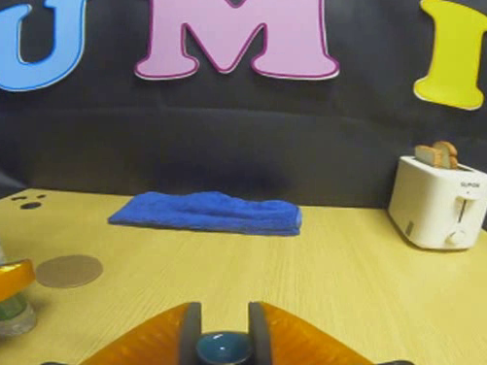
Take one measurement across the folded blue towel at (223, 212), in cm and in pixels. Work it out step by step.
Actual size ≈ 36.3 cm
Endpoints: (123, 205), (301, 218)
Size in the image = √((301 - 123)² + (218 - 205)²) = 178 px
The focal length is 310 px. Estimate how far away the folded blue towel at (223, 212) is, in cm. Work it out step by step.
Depth = focal length × actual size / size in the image = 310 × 36.3 / 178 = 63.2 cm
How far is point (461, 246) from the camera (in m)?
0.421
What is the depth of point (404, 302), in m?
0.325
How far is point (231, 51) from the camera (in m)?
0.534
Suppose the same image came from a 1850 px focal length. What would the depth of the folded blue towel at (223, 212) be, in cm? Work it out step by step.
Depth = focal length × actual size / size in the image = 1850 × 36.3 / 178 = 377.3 cm
